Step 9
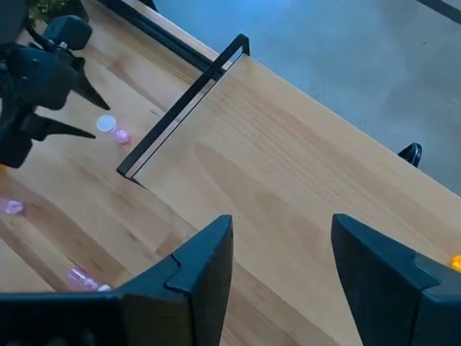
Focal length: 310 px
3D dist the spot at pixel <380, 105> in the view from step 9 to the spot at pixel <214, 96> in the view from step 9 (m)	1.25
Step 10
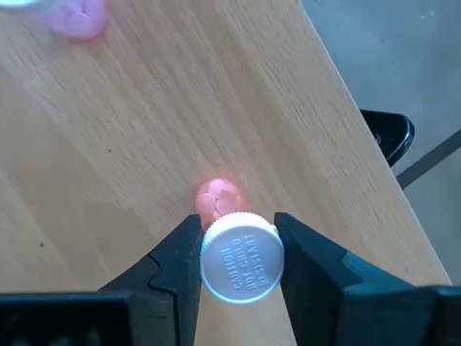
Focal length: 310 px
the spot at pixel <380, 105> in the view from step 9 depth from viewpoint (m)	1.38
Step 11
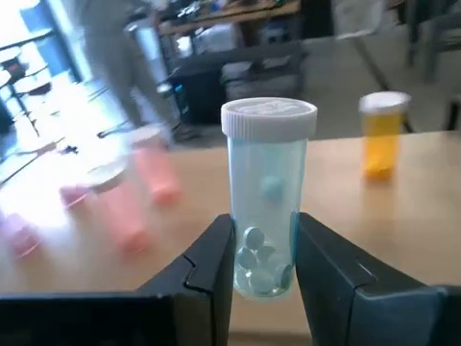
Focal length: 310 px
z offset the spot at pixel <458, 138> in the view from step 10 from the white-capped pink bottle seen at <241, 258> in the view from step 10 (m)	1.29
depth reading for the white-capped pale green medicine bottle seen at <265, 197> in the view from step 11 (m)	0.10
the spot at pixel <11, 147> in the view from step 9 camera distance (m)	0.36
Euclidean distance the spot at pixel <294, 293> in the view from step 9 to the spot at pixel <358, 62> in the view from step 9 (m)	1.43
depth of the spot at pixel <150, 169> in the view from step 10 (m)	0.14
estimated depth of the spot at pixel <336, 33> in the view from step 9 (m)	1.50
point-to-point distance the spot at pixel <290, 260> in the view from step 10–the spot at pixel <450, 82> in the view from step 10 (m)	1.53
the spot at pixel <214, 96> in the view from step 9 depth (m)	0.37
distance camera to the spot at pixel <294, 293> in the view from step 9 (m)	0.30
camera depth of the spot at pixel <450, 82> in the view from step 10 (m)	1.30
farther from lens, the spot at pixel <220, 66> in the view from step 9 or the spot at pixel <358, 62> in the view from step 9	spot at pixel <358, 62> in the view from step 9
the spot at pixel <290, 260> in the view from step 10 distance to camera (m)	0.09
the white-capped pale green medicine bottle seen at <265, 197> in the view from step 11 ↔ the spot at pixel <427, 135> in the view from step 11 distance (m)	0.25
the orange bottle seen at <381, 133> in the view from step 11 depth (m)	0.22
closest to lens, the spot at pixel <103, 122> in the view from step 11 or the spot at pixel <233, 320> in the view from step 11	spot at pixel <233, 320> in the view from step 11
